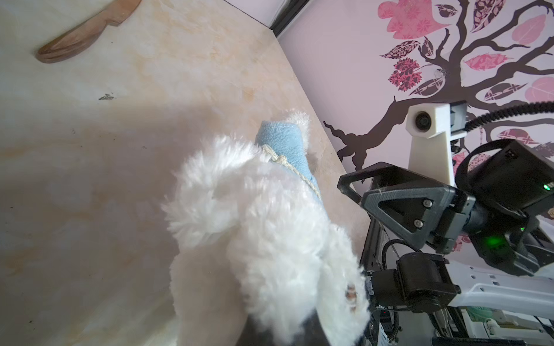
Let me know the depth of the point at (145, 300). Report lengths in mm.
168 mm.
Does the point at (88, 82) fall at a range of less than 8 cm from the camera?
No.
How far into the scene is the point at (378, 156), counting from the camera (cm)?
66.3 cm.
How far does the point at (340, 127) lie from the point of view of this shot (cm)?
70.4 cm.
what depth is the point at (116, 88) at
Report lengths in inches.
8.4 in.
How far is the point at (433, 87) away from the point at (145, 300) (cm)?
74.8 cm.
